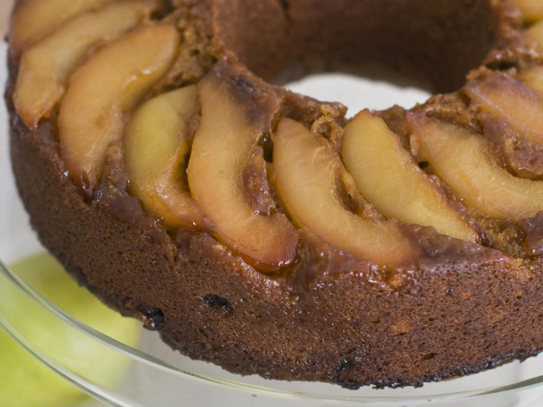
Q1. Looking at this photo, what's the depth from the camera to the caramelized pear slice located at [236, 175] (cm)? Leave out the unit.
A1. 47

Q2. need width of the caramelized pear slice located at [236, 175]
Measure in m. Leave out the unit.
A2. 0.02

